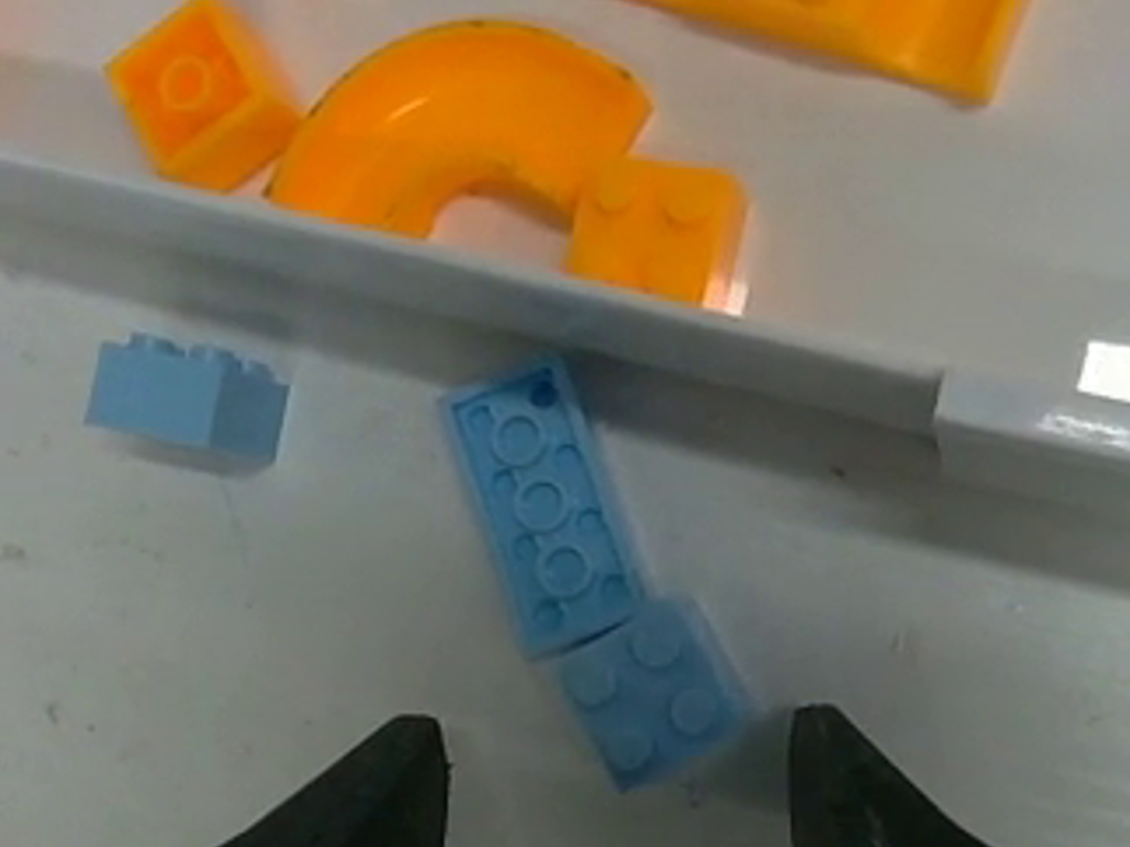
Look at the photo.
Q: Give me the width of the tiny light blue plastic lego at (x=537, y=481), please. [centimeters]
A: 1.6
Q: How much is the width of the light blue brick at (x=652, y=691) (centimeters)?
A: 1.7
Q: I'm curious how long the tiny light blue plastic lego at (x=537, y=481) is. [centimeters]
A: 3.1
